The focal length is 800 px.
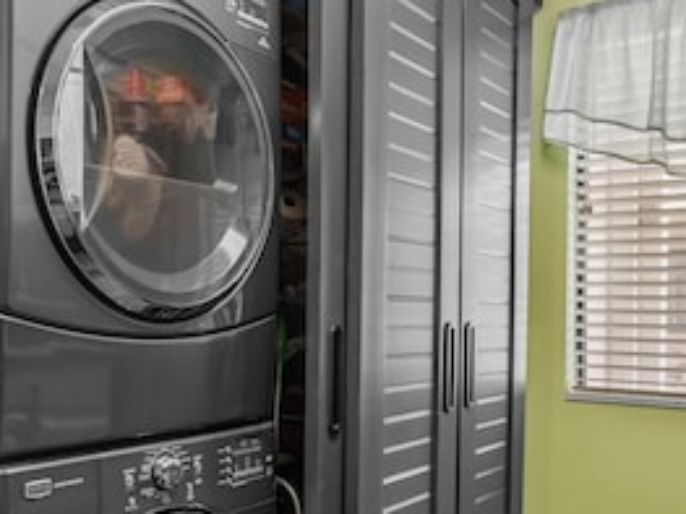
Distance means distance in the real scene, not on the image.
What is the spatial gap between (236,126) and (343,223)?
325mm

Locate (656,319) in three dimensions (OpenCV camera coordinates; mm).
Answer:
(978, 206, 2652)

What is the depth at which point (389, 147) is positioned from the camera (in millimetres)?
1870

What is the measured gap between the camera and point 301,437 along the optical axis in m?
1.80

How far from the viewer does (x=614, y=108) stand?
2.65 metres

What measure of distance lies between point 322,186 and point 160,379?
556 mm

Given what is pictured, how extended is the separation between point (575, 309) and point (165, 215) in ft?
5.76

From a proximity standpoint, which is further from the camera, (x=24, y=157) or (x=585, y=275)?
(x=585, y=275)

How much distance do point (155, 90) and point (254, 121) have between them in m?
0.25

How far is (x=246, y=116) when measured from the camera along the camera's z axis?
5.26 feet

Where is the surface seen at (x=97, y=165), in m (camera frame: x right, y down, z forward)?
(-0.41, -0.15, 1.30)

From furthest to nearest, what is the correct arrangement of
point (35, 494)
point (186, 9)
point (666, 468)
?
point (666, 468), point (186, 9), point (35, 494)

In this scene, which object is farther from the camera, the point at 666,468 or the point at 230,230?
the point at 666,468

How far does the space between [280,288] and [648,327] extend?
1403mm

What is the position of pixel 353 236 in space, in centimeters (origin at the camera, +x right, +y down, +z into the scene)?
(2, -4, 176)

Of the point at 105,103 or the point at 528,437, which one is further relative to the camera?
the point at 528,437

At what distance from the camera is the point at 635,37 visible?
104 inches

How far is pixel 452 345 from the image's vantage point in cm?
212

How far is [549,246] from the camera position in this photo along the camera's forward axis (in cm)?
282

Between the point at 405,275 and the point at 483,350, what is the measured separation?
508mm

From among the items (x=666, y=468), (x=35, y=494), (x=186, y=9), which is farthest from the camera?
(x=666, y=468)

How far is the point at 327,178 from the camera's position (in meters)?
1.72

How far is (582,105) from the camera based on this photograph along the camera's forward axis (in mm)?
2713
